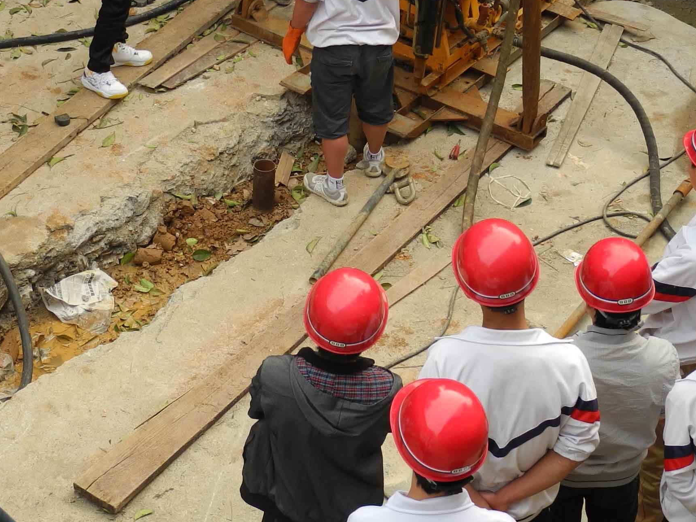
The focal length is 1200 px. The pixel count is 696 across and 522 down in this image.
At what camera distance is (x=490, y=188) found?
26.0 ft

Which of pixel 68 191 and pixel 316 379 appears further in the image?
pixel 68 191

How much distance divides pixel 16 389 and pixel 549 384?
356 centimetres

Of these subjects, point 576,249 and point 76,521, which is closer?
point 76,521

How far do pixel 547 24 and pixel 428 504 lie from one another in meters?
6.59

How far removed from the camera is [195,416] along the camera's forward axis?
6.11 metres

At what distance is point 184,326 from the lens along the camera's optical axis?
6.83m

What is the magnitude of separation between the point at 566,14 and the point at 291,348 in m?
4.30

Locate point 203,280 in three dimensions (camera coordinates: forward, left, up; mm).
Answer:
(7180, 868, -115)

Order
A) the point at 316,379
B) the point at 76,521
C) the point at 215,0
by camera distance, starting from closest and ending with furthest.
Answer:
the point at 316,379 < the point at 76,521 < the point at 215,0

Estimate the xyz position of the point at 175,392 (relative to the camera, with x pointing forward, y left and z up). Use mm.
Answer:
(6416, 920, -697)

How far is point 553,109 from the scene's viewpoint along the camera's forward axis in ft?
27.8

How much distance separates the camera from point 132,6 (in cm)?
898

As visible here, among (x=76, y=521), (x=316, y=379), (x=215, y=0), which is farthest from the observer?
(x=215, y=0)

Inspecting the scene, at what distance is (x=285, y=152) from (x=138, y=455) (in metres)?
3.00

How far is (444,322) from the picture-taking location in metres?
6.87

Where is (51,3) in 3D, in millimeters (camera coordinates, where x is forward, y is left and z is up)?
(8985, 2270, 1967)

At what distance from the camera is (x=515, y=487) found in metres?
4.15

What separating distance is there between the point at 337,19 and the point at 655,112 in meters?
2.76

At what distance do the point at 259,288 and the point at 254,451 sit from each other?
9.28 feet

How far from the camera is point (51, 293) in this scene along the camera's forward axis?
7.01 meters

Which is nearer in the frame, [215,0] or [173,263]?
[173,263]

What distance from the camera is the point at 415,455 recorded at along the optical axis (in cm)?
336
